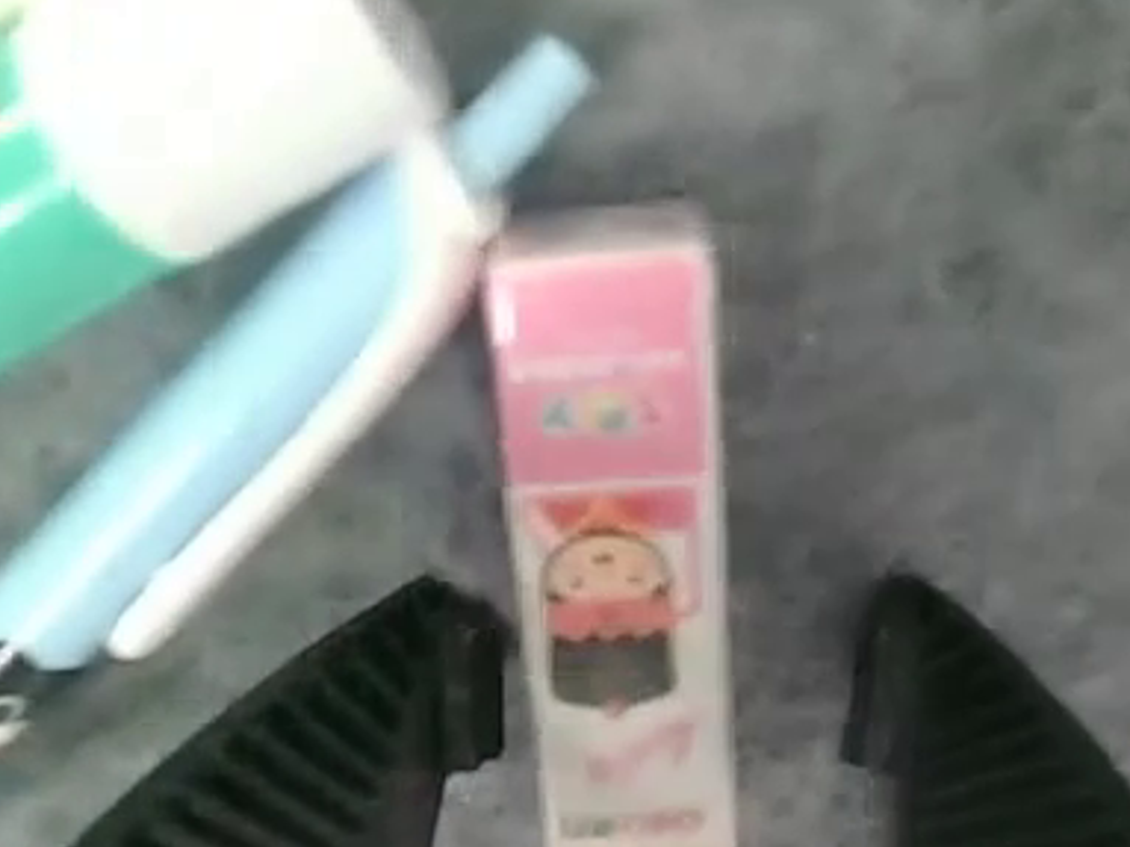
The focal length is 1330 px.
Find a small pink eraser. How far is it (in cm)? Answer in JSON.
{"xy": [600, 296], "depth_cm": 10.1}
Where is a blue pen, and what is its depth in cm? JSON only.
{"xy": [231, 444], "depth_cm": 10.7}
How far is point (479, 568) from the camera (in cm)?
12.4
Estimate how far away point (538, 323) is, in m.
0.10
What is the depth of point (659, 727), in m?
0.12
